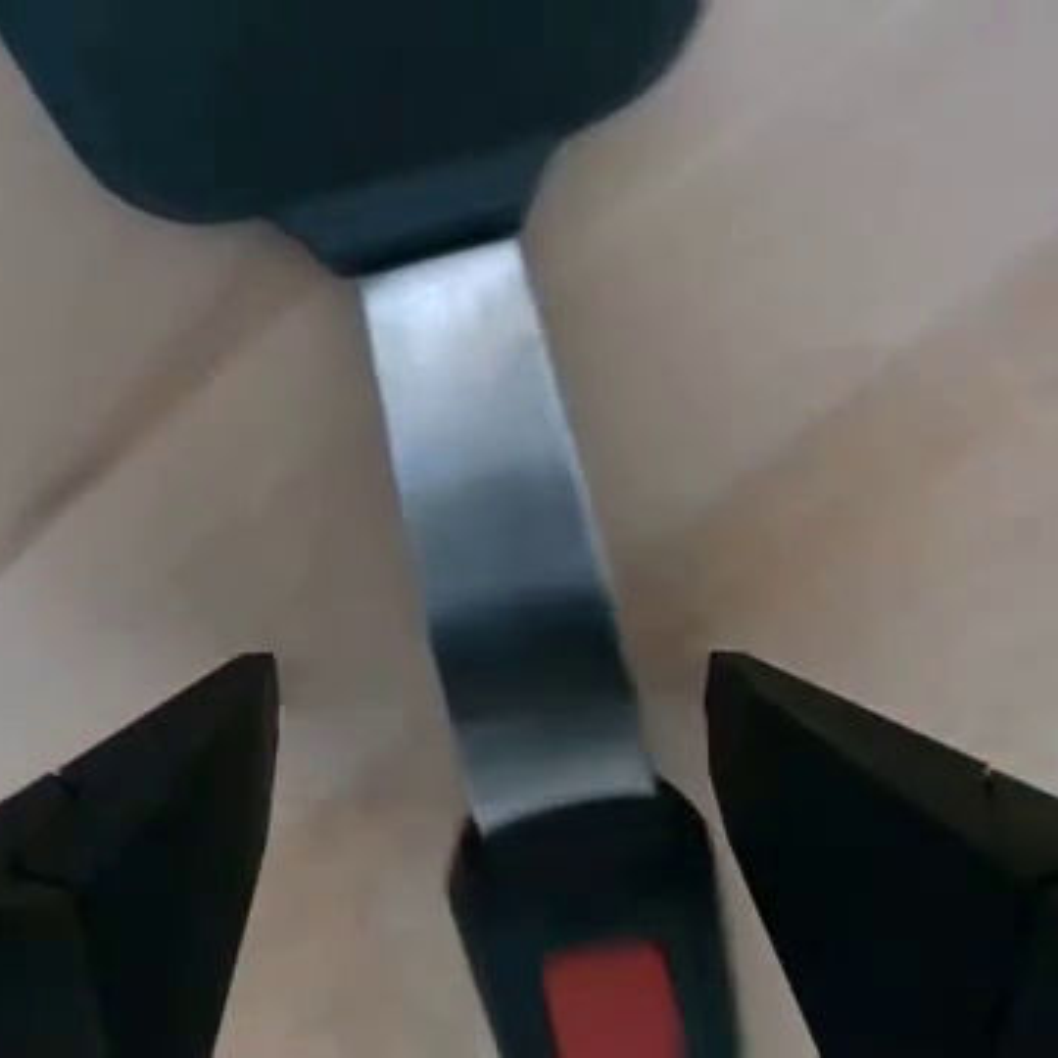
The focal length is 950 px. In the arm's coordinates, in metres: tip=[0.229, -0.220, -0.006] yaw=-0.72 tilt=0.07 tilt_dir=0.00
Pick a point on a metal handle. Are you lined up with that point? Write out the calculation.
Metal handle: at (489, 574)
Spot straight below the gripper: (498, 704)
Error right in the image ≈ -0.002 m
Error up in the image ≈ 0.017 m
Image right, in the arm's axes = (cos(yaw), sin(yaw)) = (cos(-0.72), sin(-0.72)) = (0.752, -0.659)
Image up, in the arm's axes = (-sin(yaw), cos(yaw)) = (0.659, 0.752)
Move = error right × image right + error up × image up = -0.002 × (0.752, -0.659) + 0.017 × (0.659, 0.752) = (0.010, 0.014) m
Target = tip + move = (0.229, -0.220) + (0.010, 0.014) = (0.239, -0.206) m
Length of the move = √(0.010² + 0.014²) = 0.017 m
Lined up (within 0.02 m)? 0.017 < 0.02, so yes
